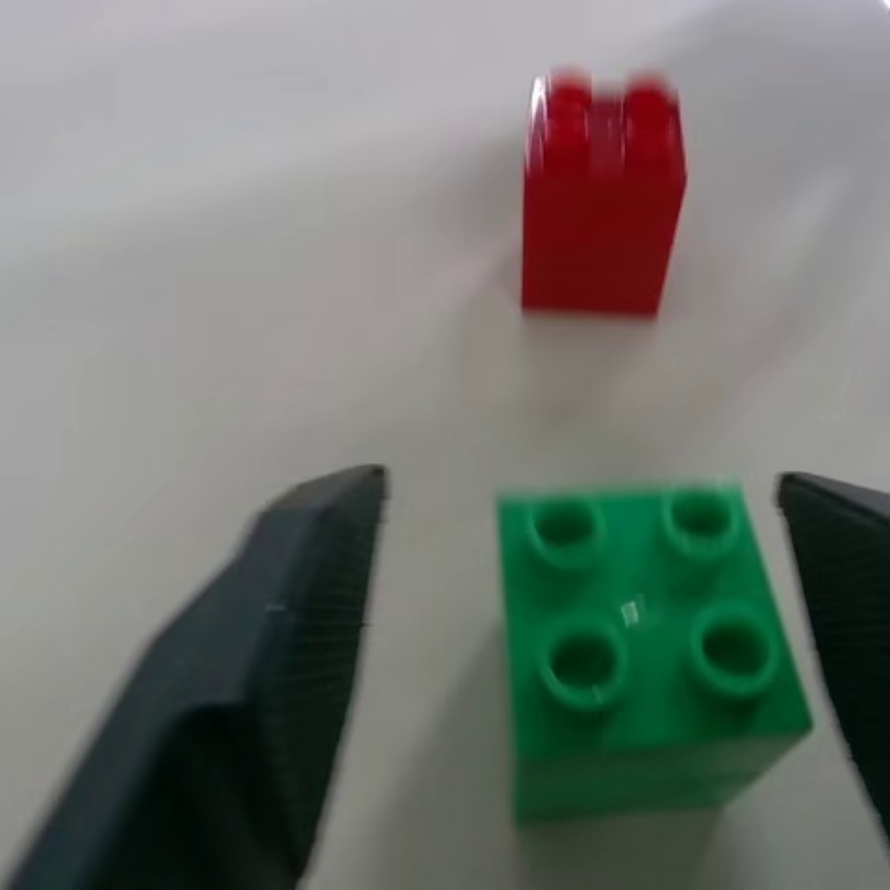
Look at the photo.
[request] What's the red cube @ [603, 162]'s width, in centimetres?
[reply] Probably around 3.0 centimetres.
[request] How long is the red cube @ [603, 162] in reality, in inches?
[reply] It's about 1.8 inches long.
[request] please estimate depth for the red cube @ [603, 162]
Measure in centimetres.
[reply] Roughly 14.2 centimetres from the viewpoint.
